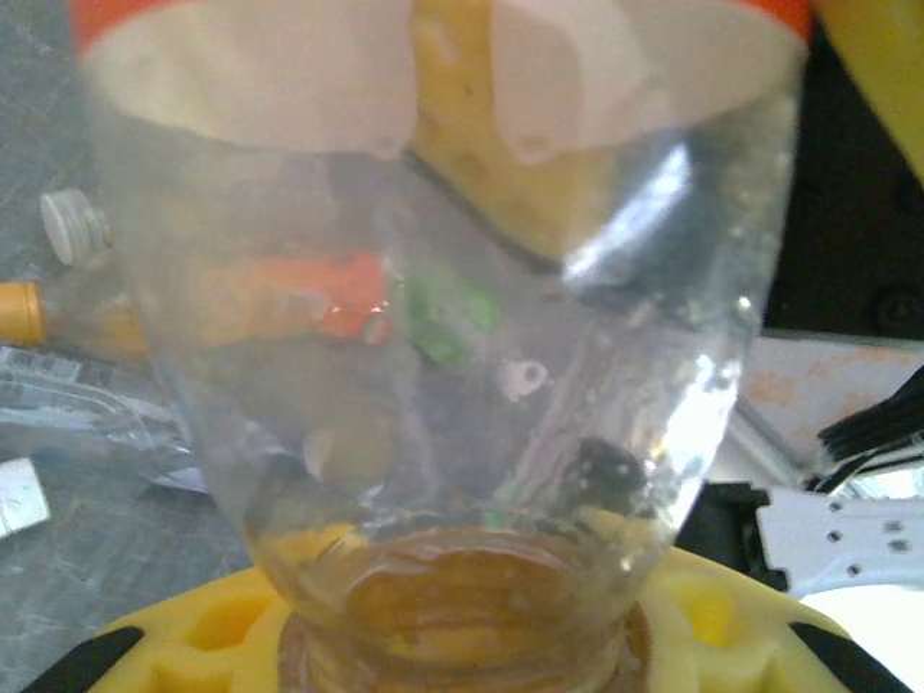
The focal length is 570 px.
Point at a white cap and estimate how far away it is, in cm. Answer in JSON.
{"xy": [78, 234], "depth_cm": 29.9}
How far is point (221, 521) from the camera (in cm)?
31.9
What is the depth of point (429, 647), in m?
0.054
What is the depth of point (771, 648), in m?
0.056
